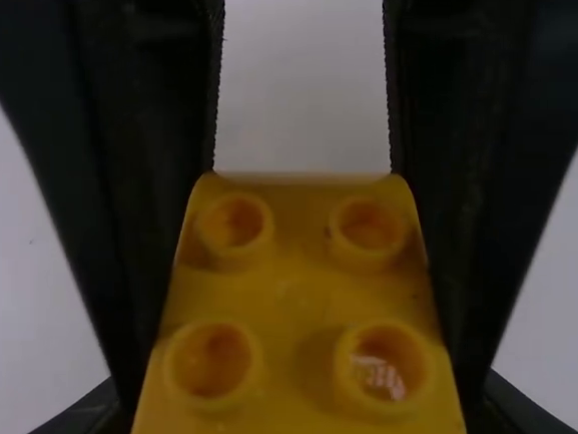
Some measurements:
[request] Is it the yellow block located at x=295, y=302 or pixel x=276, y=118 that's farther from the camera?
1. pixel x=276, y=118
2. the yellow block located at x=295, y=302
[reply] 1
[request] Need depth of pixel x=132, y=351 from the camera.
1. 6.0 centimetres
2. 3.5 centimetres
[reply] 1
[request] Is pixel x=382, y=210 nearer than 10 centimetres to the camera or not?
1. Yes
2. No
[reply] 1
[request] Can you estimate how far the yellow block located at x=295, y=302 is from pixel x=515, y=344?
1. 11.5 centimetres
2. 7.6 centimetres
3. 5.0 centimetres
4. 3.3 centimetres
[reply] 2
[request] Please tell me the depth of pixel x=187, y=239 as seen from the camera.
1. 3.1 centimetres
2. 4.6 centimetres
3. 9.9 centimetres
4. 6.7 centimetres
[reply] 4
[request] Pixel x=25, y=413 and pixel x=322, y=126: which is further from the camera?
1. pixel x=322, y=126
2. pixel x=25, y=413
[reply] 1
